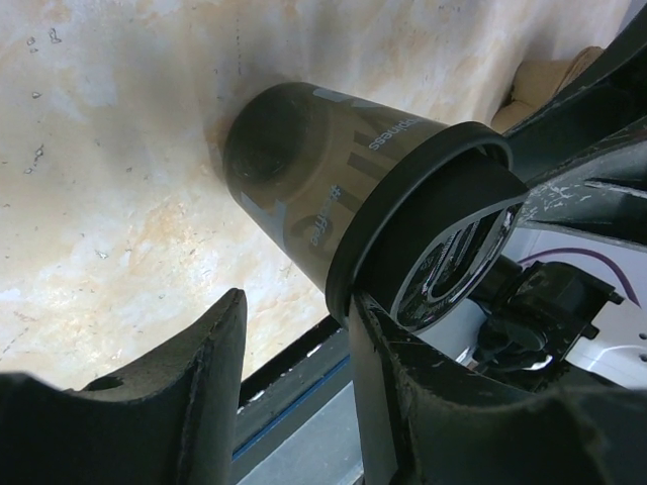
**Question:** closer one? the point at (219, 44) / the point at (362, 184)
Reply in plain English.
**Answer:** The point at (362, 184) is closest.

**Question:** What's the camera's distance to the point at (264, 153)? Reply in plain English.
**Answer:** 17.6 cm or so.

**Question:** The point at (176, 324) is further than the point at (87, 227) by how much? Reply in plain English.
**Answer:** The gap is 7.1 cm.

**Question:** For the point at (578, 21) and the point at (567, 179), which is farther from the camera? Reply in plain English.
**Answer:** The point at (578, 21) is more distant.

